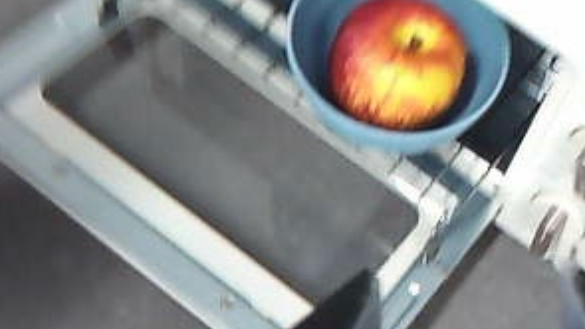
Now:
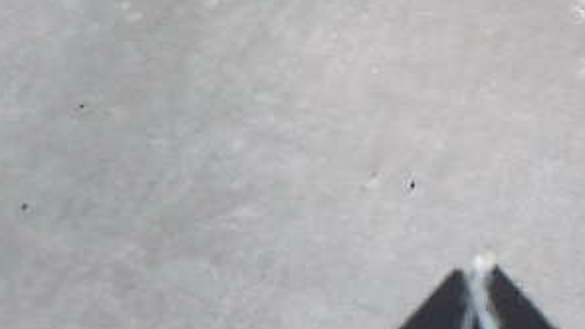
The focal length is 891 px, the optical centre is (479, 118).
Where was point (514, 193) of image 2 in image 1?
out of view
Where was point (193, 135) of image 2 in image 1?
out of view
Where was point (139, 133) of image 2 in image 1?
out of view
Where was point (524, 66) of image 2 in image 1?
out of view
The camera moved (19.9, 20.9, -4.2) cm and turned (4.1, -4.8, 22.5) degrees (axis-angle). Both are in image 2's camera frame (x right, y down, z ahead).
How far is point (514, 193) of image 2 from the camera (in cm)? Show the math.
In image 1: out of view, so can't triangulate
Depth by eye ~ 48.8 cm
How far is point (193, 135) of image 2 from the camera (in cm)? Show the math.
In image 1: out of view, so can't triangulate
Depth by eye ~ 52.6 cm
